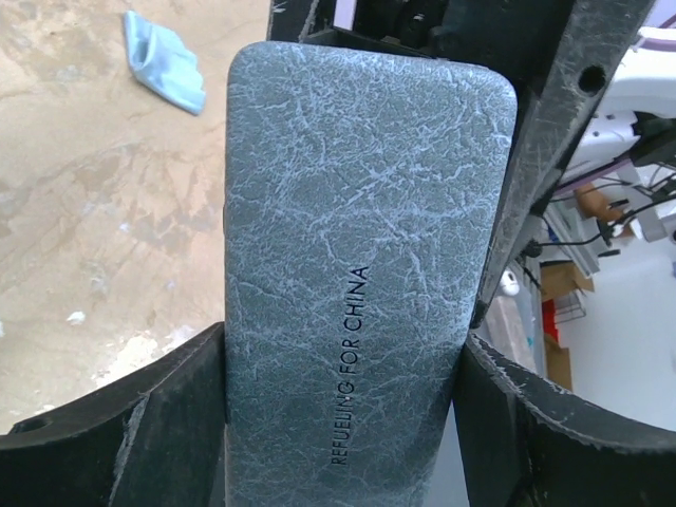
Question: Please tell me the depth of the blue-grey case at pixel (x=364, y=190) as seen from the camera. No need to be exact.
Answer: 0.10 metres

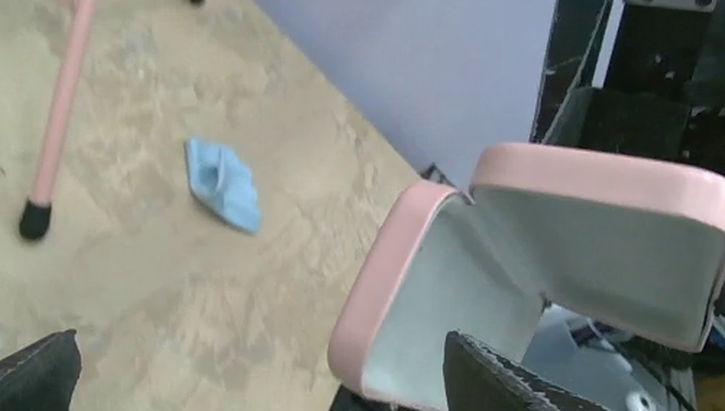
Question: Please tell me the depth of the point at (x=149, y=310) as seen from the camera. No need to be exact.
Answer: 0.44 metres

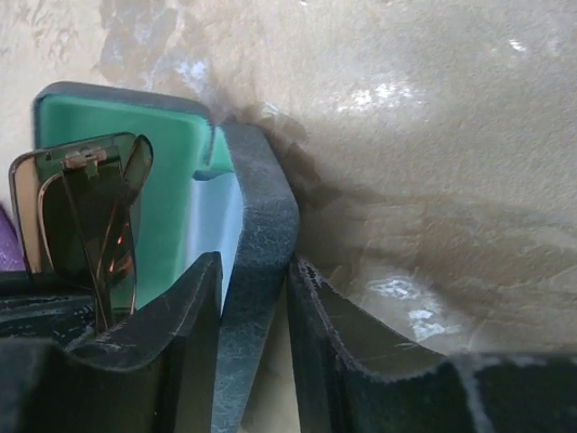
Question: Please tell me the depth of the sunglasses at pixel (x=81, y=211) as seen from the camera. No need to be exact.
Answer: 0.15 metres

